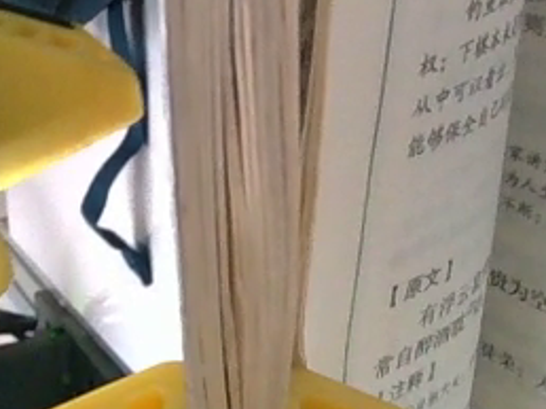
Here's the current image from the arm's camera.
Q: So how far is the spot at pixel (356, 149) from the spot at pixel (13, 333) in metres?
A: 0.480
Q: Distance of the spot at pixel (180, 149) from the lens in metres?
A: 0.060
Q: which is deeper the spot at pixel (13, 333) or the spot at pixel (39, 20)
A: spot at pixel (13, 333)
